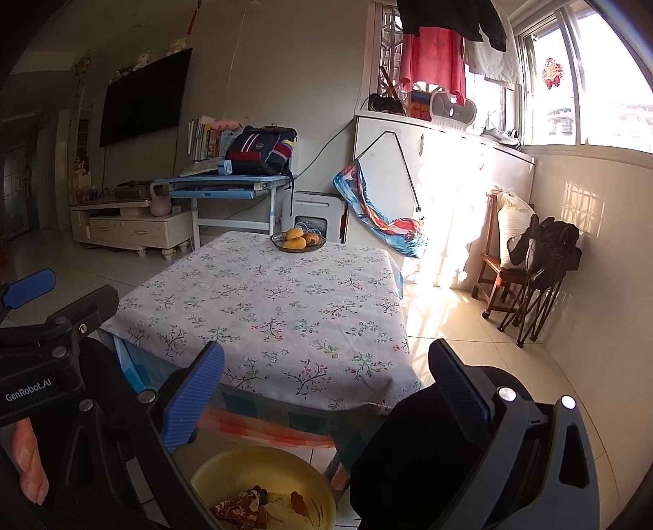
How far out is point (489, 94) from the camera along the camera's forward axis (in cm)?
120.6

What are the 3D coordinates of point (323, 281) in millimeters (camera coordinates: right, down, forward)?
(-6, 16, 496)

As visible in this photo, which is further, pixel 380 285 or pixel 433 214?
pixel 433 214

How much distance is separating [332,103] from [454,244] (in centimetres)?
116.5

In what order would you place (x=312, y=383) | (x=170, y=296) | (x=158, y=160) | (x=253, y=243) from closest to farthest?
(x=312, y=383), (x=170, y=296), (x=253, y=243), (x=158, y=160)

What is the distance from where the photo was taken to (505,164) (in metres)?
1.12

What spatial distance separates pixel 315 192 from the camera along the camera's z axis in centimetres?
157.7

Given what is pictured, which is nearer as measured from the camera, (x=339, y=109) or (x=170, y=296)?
(x=170, y=296)

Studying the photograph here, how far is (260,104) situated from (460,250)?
160.9 centimetres

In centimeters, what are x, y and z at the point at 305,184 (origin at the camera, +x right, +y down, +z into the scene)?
(-13.4, -57.7, 156.3)

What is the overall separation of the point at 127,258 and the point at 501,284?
2.48 metres

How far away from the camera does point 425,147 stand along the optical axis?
117.1cm

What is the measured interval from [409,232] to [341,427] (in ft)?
3.88

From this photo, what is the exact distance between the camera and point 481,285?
1.37m

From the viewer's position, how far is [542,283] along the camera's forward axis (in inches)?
32.34

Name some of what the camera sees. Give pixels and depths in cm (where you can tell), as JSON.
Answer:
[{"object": "fruit bowl", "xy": [298, 241], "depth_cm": 62.7}, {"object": "trash", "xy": [261, 508]}]

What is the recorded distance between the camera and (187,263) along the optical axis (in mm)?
510

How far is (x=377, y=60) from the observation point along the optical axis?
4.132ft
